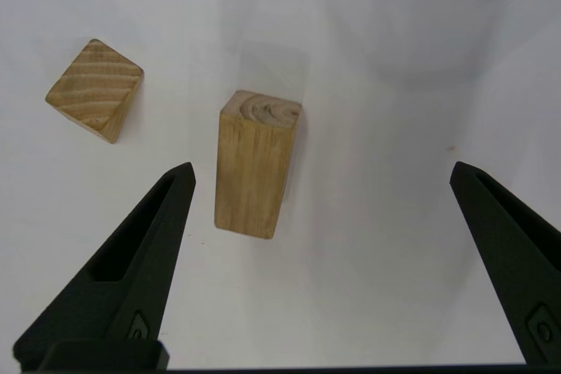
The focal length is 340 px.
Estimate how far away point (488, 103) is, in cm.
14.6
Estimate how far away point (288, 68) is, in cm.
14.7
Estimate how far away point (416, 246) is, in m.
0.20
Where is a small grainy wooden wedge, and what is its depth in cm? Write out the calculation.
Location: (95, 89)
Edge pixels: (77, 123), (122, 55)
Size in the image = √((122 − 77)² + (123 − 55)²) = 82 px
Real size ≈ 3.6 cm
Depth = focal length × real size / size in the image = 340 × 3.6 / 82 = 14.9 cm
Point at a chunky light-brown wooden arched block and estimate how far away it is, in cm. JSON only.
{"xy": [253, 163], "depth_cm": 13.9}
